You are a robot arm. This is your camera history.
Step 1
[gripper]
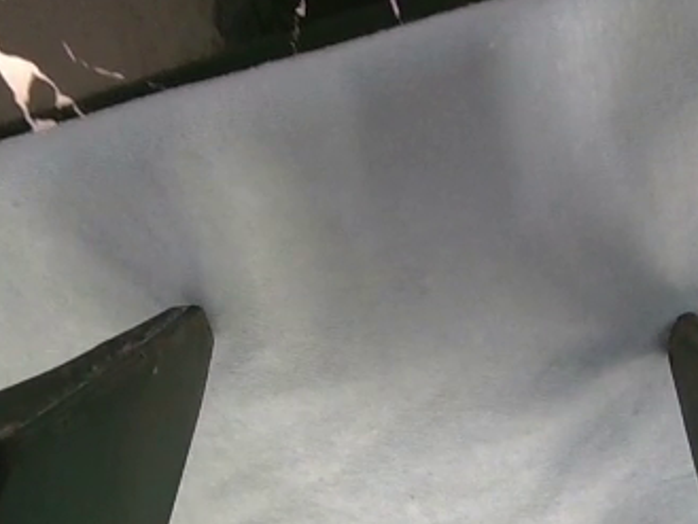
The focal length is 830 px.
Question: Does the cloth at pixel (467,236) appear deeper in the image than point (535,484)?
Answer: No.

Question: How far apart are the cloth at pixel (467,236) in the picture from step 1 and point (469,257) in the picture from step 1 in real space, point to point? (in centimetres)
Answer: 0.4

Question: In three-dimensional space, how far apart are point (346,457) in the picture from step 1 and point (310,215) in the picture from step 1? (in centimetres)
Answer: 5.4

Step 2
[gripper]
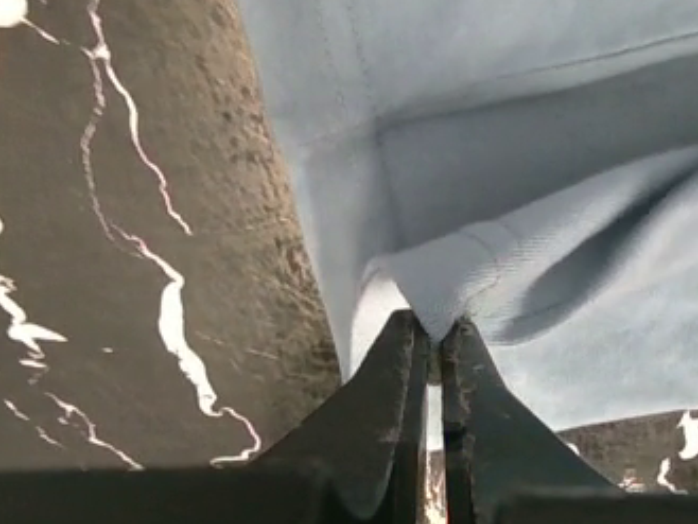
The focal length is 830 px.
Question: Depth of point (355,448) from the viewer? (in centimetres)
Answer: 8.5

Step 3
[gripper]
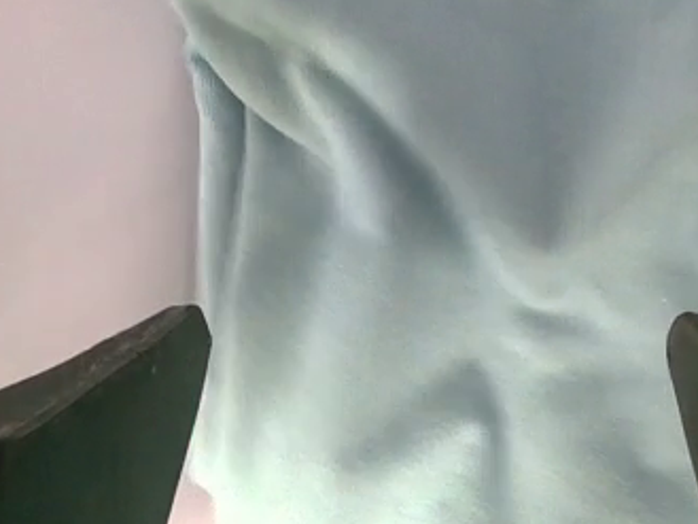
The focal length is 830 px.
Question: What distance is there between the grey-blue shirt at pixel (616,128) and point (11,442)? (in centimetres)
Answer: 11.0

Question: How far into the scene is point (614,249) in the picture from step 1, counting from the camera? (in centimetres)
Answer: 14.0

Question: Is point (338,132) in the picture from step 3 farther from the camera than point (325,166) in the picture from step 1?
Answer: Yes.

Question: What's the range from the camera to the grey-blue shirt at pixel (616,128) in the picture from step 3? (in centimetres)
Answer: 14.8

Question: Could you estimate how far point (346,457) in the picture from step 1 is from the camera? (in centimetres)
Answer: 17.0

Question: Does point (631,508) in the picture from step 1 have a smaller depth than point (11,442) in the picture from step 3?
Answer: No.

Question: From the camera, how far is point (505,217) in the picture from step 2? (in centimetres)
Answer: 20.1

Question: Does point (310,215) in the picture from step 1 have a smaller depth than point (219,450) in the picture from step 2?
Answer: Yes.

